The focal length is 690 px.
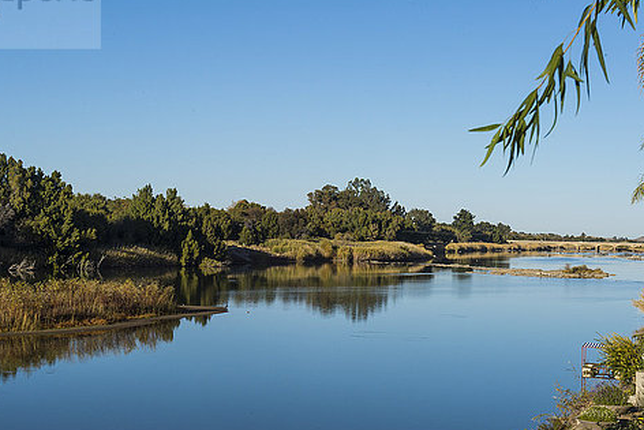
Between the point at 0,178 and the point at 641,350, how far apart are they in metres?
52.7

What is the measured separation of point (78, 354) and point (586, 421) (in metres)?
17.5

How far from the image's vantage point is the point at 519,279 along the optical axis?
69.5m

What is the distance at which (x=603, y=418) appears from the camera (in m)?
11.6

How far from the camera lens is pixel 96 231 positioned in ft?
212

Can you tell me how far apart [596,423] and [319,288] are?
139ft

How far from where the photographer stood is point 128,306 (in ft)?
105

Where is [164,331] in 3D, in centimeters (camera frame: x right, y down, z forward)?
(-691, 508, 3005)

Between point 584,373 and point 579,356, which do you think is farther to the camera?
point 579,356

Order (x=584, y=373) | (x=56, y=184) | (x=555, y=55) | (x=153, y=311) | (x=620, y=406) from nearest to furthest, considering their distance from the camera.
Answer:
(x=555, y=55)
(x=620, y=406)
(x=584, y=373)
(x=153, y=311)
(x=56, y=184)

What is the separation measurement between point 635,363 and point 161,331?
19632 millimetres

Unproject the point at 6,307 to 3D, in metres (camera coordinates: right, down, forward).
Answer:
(-12.42, 3.65, 26.83)

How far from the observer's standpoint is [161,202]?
75.8 metres

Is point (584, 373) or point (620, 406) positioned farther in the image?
point (584, 373)

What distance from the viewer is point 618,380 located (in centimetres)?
1793

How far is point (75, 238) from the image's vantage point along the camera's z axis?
55.4 m

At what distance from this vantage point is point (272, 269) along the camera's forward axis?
79387 millimetres

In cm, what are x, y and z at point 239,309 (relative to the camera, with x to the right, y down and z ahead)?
(-471, 537, 3925)

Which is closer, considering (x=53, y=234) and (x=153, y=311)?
(x=153, y=311)

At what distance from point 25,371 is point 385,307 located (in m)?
24.5

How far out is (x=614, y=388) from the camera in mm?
14711

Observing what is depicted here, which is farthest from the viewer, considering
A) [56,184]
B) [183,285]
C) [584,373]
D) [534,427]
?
[56,184]

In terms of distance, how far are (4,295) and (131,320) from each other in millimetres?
5884
